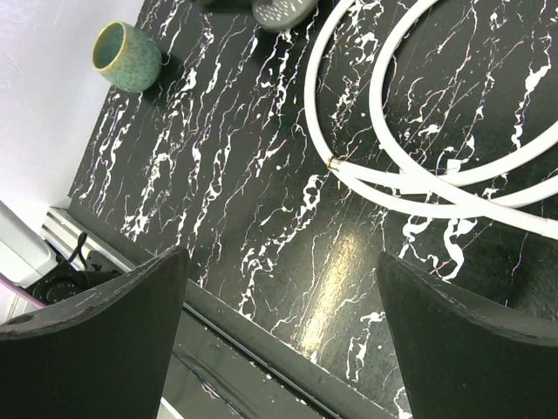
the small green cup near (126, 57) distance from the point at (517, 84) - 22 inches
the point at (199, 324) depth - 19 inches
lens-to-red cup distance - Not in view
